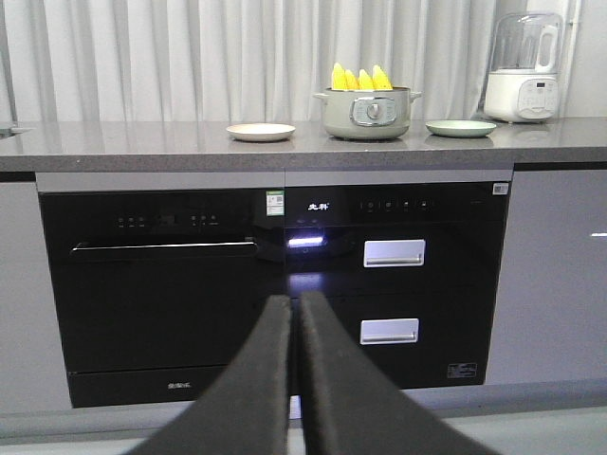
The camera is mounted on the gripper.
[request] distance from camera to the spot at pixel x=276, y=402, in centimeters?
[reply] It's about 7.2 cm away.
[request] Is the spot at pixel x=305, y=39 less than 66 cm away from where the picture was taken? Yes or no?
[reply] No
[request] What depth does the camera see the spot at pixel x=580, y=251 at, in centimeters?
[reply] Somewhere near 128.1 cm.
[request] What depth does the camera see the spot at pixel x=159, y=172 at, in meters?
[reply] Approximately 1.120 m.
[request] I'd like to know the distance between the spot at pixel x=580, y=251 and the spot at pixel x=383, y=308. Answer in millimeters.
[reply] They're about 548 mm apart.
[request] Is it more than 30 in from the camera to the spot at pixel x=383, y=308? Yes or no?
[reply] Yes
